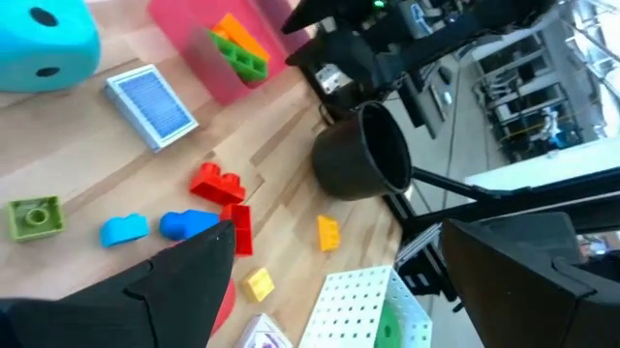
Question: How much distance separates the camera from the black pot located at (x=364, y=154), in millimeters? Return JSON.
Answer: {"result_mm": 494}

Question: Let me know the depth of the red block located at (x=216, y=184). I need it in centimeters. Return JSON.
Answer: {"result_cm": 38.3}

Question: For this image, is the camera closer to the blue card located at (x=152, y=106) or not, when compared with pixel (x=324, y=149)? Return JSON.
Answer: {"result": true}

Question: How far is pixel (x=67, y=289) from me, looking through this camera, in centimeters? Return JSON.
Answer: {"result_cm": 27.1}

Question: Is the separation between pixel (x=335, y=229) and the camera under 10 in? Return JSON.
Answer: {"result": false}

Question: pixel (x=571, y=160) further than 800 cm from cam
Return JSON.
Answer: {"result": false}

